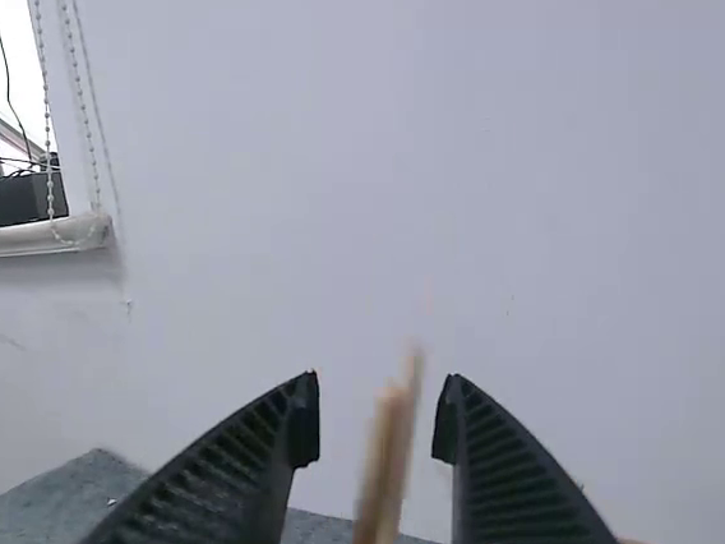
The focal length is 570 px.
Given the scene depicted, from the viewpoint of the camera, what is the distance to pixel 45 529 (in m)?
0.547

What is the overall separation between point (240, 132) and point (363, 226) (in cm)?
12.7

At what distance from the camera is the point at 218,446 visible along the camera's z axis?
9.6 centimetres

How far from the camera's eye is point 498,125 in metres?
0.356

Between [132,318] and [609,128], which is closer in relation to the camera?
[609,128]

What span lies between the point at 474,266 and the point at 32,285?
50.3 cm

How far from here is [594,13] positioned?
313mm

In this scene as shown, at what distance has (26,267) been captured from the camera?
0.633 m

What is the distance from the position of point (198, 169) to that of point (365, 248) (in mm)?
167

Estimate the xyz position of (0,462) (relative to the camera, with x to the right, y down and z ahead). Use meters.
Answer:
(-0.488, 0.257, 0.777)

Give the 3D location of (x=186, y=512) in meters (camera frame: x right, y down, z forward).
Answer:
(-0.025, 0.035, 0.083)

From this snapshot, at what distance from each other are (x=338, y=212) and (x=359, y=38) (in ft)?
0.395

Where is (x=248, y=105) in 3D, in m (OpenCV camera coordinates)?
(-0.088, -0.128, 0.444)

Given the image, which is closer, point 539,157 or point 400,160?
point 539,157

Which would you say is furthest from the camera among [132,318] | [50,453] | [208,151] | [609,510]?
[50,453]

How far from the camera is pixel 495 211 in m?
0.371

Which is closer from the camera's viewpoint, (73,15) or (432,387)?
(432,387)

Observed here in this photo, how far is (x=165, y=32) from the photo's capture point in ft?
1.523

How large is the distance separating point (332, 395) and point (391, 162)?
19.9 centimetres

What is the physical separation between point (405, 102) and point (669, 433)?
10.48 inches

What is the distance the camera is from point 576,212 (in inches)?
13.65

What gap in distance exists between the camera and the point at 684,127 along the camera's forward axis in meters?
0.307

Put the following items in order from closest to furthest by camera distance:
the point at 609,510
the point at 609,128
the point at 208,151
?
1. the point at 609,128
2. the point at 609,510
3. the point at 208,151
